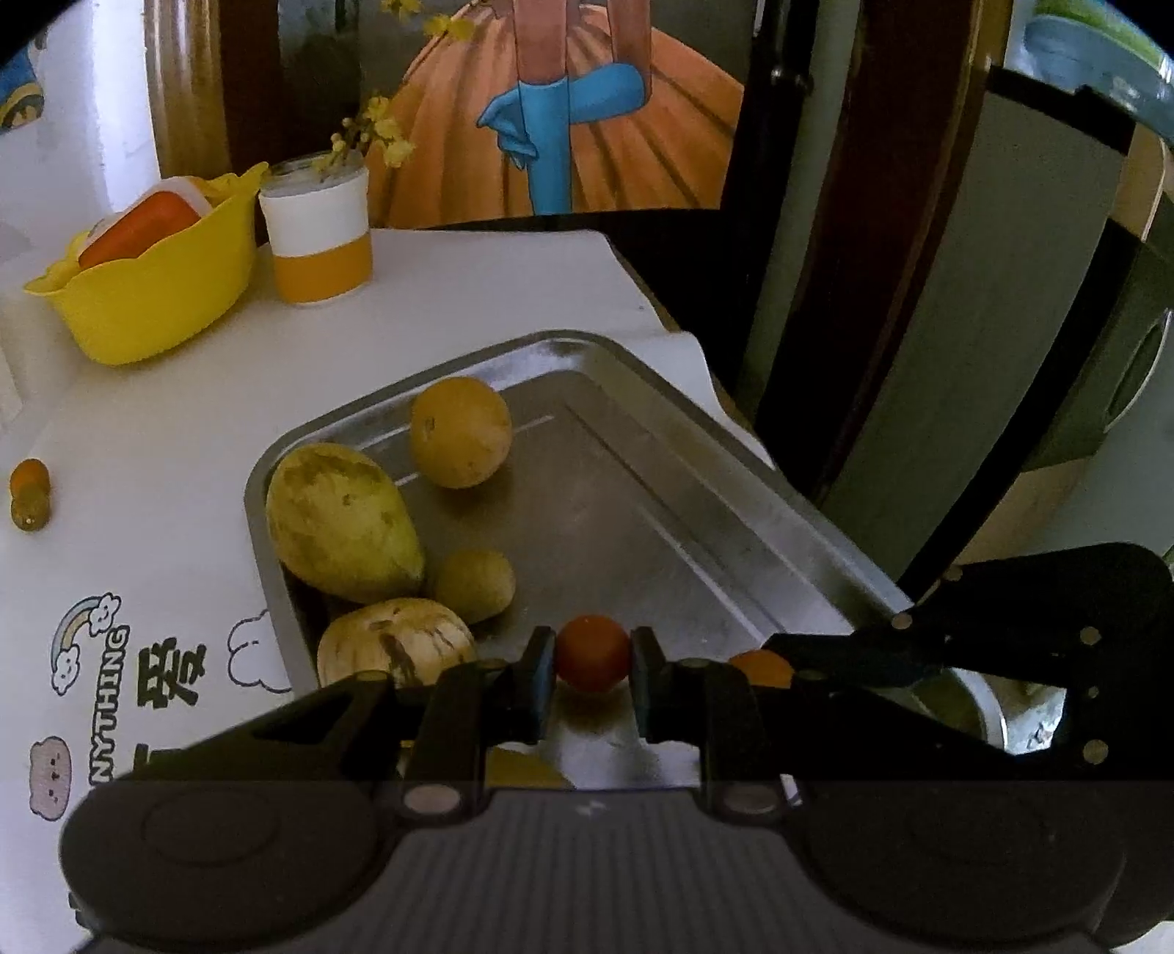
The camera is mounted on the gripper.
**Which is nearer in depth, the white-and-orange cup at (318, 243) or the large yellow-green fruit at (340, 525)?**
large yellow-green fruit

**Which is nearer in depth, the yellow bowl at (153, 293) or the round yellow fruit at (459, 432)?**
round yellow fruit

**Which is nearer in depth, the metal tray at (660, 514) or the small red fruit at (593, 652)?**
small red fruit

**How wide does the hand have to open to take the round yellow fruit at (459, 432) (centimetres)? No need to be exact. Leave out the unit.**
4

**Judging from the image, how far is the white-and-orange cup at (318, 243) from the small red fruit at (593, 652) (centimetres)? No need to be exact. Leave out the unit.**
34

